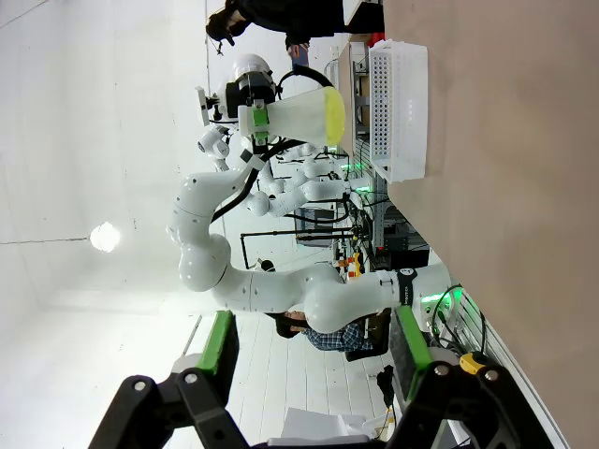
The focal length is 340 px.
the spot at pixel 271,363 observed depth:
3136 mm
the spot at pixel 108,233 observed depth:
3043 mm
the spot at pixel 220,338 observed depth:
117 mm
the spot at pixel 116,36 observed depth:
3788 mm
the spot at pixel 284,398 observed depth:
2716 mm
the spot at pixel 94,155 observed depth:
4392 mm
